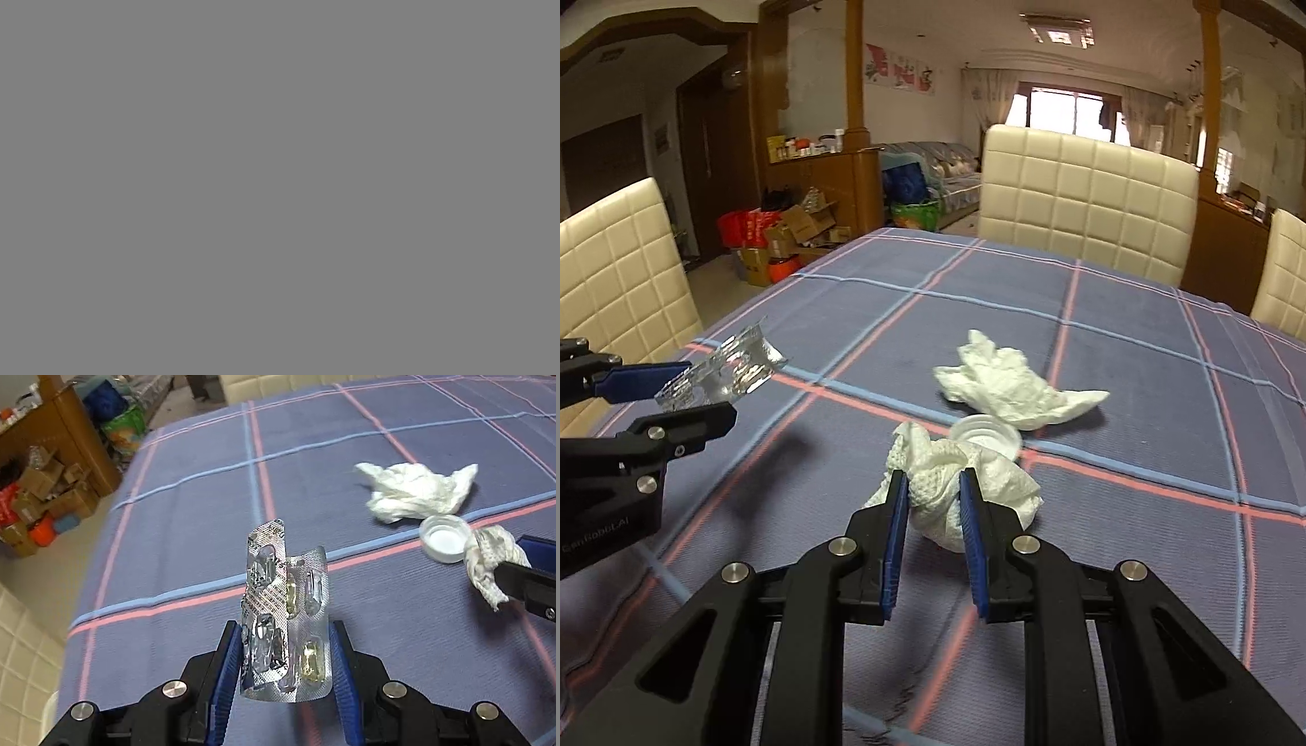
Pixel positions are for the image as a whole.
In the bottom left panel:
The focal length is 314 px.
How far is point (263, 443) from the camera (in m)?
0.354
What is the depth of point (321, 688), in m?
0.107
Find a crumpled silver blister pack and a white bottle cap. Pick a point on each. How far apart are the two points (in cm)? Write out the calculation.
Crumpled silver blister pack: at (286, 627), depth ≈ 10.9 cm
White bottle cap: at (443, 539), depth ≈ 20.4 cm
Offset across the image ≈ 11.9 cm
Depth offset = 20.4 − 10.9 = 9.5 cm
Distance = √(offset across the image² + depth offset²) = √(11.9² + 9.5²) = 15.2 cm
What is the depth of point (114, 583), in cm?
24.6
